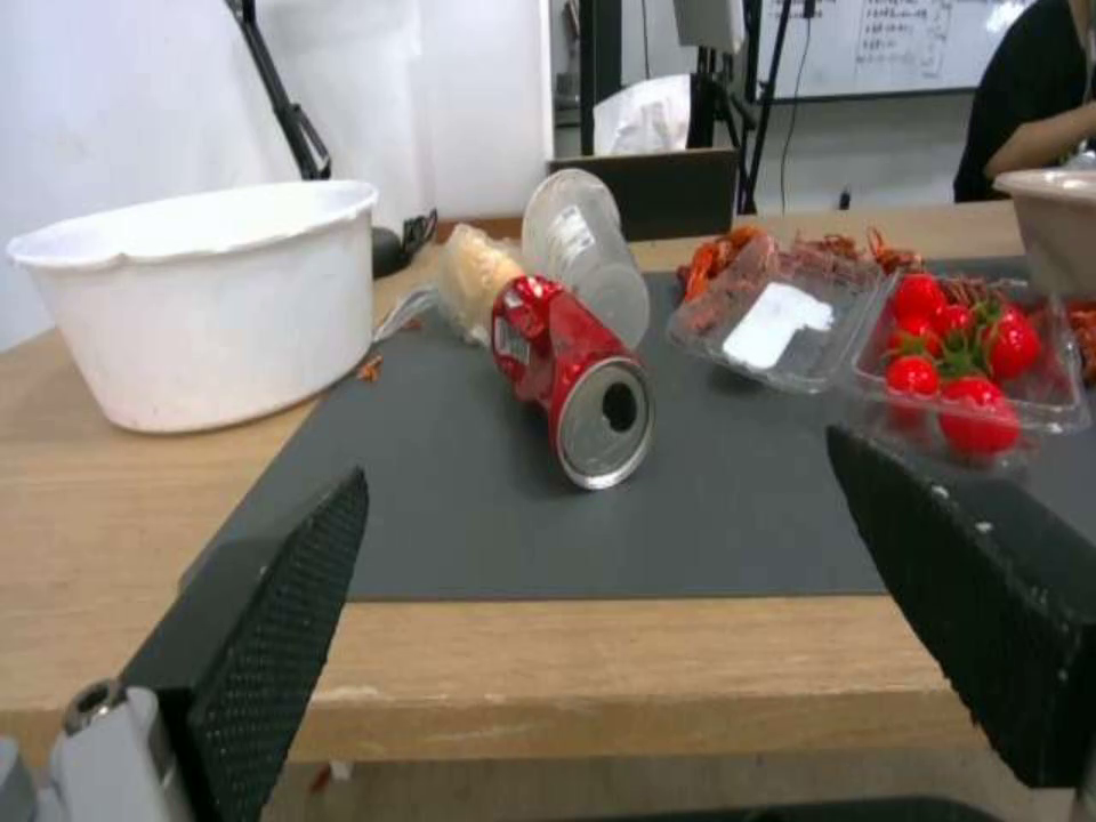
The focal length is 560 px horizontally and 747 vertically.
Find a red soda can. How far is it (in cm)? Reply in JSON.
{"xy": [565, 363], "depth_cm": 26.2}
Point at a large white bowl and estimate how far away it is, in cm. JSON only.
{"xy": [207, 309], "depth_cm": 32.2}
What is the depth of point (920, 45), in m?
2.321
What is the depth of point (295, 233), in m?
0.333
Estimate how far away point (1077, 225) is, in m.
0.398
